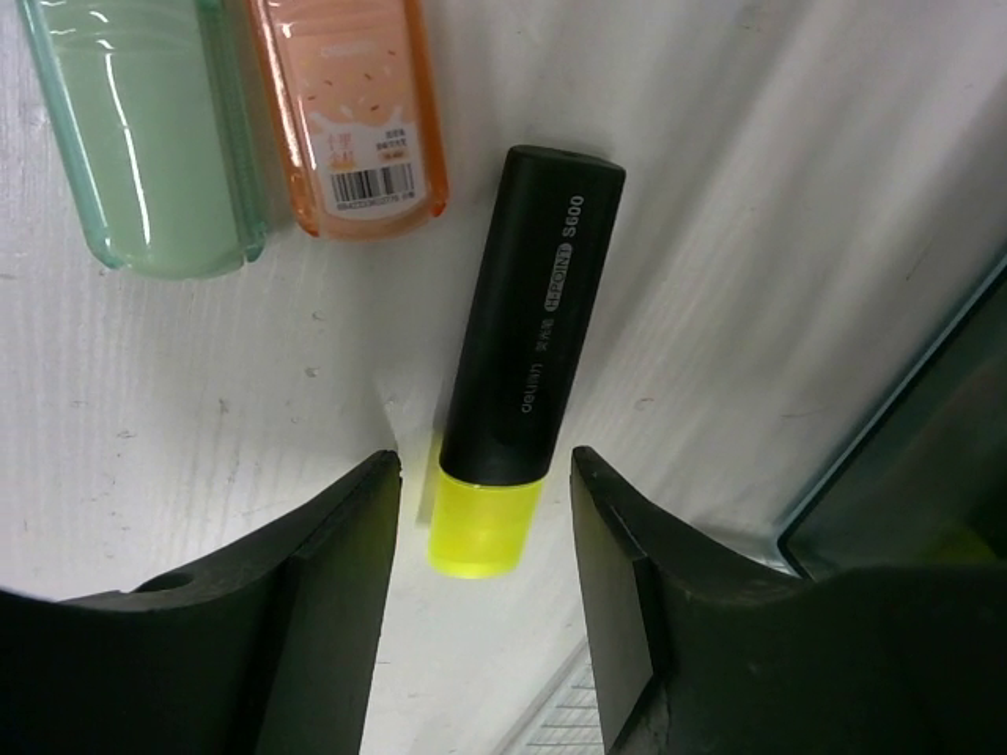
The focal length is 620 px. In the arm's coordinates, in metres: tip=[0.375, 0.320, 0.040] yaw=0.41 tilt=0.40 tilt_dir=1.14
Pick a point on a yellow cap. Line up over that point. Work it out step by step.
Yellow cap: pixel (480, 519)
Where the gripper would land: (484, 462)
Error right in the image: about -0.003 m
Error up in the image: about -0.012 m
Image right, in the arm's axes = (cos(yaw), sin(yaw)) = (cos(0.41), sin(0.41)) = (0.917, 0.399)
Image up, in the arm's axes = (-sin(yaw), cos(yaw)) = (-0.399, 0.917)
Move = error right * image right + error up * image up = -0.003 * (0.917, 0.399) + (-0.012) * (-0.399, 0.917) = (0.002, -0.012) m
Goal = tip + move = (0.375, 0.320) + (0.002, -0.012) = (0.377, 0.308) m
Distance to move = sqrt(0.002^2 + (-0.012)^2) = 0.012 m
Already lined up (within 0.02 m)? 0.012 < 0.02, so yes
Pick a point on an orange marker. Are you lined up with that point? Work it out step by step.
Orange marker: pixel (343, 62)
Where the gripper would land: (484, 462)
Error right in the image: about -0.020 m
Error up in the image: about 0.088 m
Image right, in the arm's axes = (cos(yaw), sin(yaw)) = (cos(0.41), sin(0.41)) = (0.917, 0.399)
Image up, in the arm's axes = (-sin(yaw), cos(yaw)) = (-0.399, 0.917)
Move = error right * image right + error up * image up = -0.020 * (0.917, 0.399) + 0.088 * (-0.399, 0.917) = (-0.053, 0.073) m
Goal = tip + move = (0.375, 0.320) + (-0.053, 0.073) = (0.322, 0.393) m
Distance to move = sqrt((-0.053)^2 + 0.073^2) = 0.090 m
Lined up (within 0.02 m)? 0.090 >= 0.02, so no
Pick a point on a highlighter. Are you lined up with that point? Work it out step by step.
Highlighter: pixel (557, 203)
Where the gripper would land: (484, 462)
Error right in the image: about 0.016 m
Error up in the image: about 0.062 m
Image right, in the arm's axes = (cos(yaw), sin(yaw)) = (cos(0.41), sin(0.41)) = (0.917, 0.399)
Image up, in the arm's axes = (-sin(yaw), cos(yaw)) = (-0.399, 0.917)
Move = error right * image right + error up * image up = 0.016 * (0.917, 0.399) + 0.062 * (-0.399, 0.917) = (-0.010, 0.063) m
Goal = tip + move = (0.375, 0.320) + (-0.010, 0.063) = (0.365, 0.383) m
Distance to move = sqrt((-0.010)^2 + 0.063^2) = 0.064 m
Lined up (within 0.02 m)? 0.064 >= 0.02, so no
